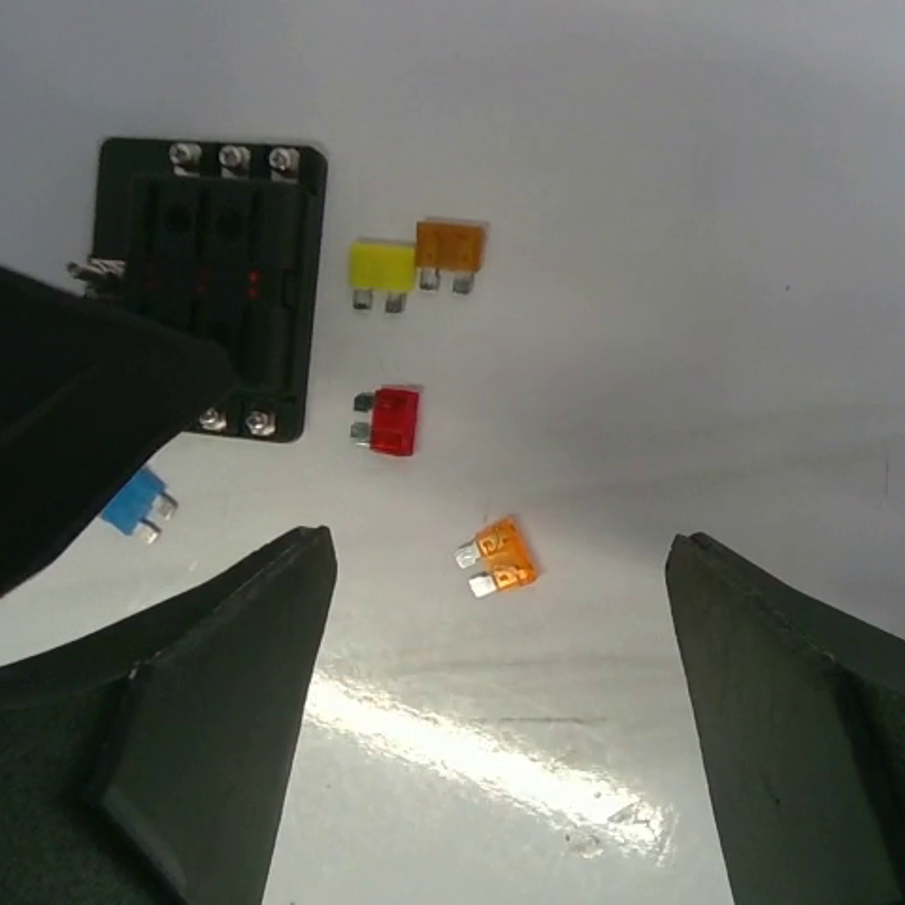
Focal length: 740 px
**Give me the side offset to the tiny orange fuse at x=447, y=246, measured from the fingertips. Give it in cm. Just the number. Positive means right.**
-1.3

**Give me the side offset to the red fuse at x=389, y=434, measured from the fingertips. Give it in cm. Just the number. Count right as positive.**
-3.0

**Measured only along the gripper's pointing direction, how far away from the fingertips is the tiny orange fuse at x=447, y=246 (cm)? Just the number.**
9.6

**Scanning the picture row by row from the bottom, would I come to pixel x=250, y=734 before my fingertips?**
yes

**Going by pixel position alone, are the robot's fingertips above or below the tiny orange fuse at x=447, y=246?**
below

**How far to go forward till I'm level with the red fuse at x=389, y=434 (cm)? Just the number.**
5.9

